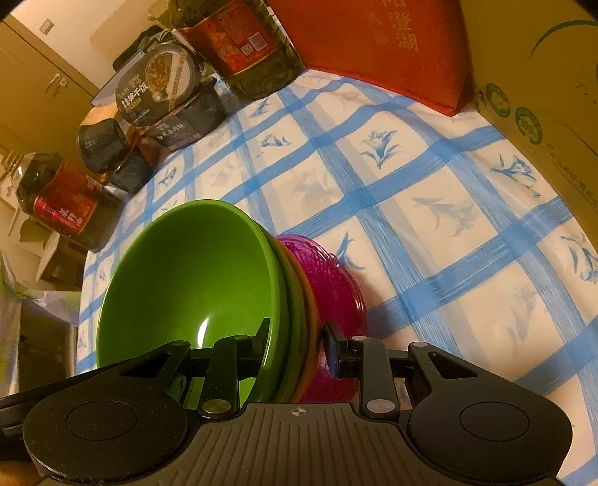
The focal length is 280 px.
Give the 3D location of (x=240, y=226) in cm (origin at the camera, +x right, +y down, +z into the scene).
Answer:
(-3.0, -1.7, 14.5)

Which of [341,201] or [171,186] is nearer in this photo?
[341,201]

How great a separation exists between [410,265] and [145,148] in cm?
59.2

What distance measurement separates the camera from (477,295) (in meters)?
0.194

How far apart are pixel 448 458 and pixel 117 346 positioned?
0.602ft

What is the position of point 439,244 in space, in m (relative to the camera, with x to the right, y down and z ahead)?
(0.126, -0.013, 0.226)

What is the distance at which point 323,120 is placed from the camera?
356 mm

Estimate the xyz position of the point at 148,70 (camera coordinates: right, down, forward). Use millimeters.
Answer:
(-273, -344, 372)

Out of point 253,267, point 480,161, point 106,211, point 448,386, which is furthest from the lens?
point 106,211

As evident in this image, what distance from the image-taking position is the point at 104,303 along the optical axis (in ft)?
0.488

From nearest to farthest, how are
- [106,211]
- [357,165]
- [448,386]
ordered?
[448,386] → [357,165] → [106,211]

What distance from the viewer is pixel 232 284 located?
17.7cm

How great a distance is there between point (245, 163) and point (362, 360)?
0.371 metres

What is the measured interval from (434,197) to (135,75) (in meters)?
0.544

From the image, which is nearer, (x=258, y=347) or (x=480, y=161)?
(x=258, y=347)

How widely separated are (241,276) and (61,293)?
99.2 cm

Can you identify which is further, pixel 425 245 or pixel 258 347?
pixel 425 245

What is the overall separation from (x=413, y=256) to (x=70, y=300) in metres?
1.075

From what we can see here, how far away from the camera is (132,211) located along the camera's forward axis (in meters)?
0.526

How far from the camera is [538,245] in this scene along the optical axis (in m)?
0.176

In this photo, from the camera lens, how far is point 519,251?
18.5 cm

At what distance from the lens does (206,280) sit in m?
0.180

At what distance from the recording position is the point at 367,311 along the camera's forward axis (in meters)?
0.234
